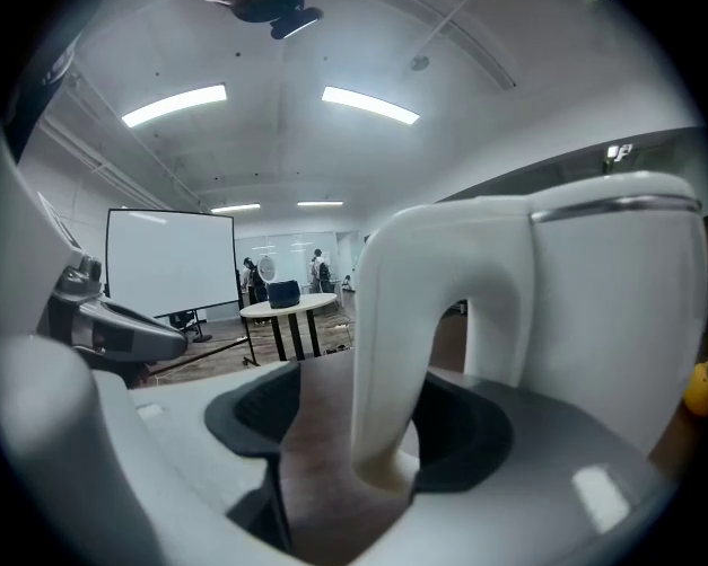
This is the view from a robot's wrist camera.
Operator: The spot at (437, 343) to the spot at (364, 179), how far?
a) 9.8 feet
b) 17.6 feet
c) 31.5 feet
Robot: b
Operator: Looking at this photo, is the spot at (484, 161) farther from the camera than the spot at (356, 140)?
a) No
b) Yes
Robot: a
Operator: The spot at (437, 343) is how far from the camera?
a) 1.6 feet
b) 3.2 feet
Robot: a
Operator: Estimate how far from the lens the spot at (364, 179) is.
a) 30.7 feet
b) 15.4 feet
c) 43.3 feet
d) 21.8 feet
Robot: b
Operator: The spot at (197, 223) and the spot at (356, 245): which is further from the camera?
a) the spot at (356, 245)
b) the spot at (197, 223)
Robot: a
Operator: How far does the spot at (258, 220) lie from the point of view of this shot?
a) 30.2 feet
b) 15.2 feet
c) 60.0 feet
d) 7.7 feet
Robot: b
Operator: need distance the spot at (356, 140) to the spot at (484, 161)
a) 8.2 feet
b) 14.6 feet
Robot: a
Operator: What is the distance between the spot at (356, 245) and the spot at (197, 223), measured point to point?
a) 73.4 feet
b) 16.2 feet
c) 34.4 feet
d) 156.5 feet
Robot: b
